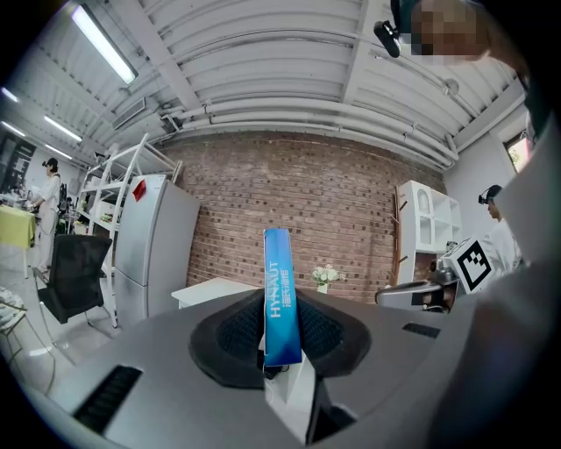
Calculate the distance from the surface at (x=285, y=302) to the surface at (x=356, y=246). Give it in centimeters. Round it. Best guess: 135 centimeters.
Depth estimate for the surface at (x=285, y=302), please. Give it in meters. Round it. Estimated at 0.09 meters.
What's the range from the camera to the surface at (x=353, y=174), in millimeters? I'd estimate 1325 millimeters.
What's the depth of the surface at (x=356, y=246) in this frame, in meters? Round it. Roughly 1.19 meters from the viewpoint.
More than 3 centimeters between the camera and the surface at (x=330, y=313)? yes
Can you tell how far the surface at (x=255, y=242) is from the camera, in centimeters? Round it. The surface at (x=255, y=242) sits about 127 centimeters away.
